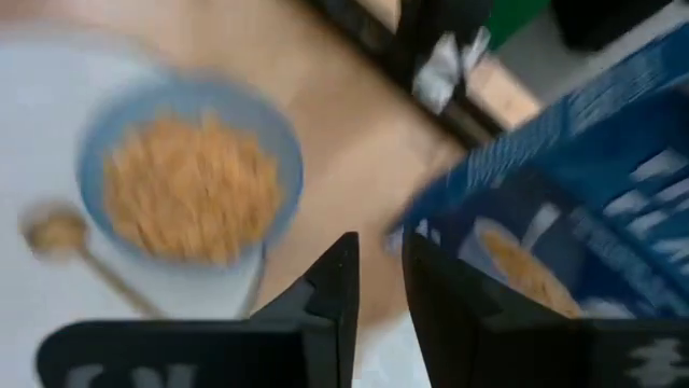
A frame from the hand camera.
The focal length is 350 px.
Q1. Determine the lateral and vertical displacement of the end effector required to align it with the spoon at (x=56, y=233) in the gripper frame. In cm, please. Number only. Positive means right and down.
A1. (-24.4, 7.4)

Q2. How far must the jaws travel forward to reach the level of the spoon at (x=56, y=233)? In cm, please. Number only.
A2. 15.5

